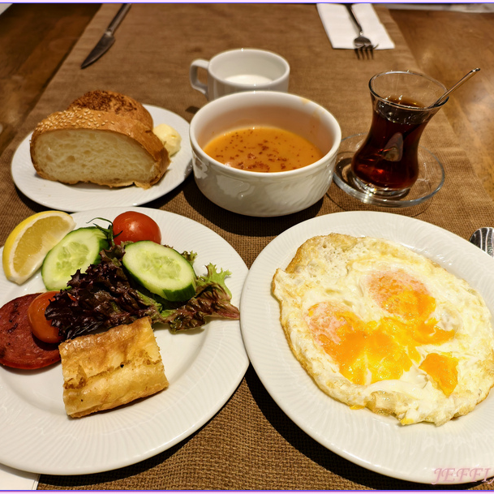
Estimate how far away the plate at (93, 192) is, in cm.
42.6
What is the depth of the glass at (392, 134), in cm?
38.6
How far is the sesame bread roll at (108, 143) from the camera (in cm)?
39.7
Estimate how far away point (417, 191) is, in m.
0.41
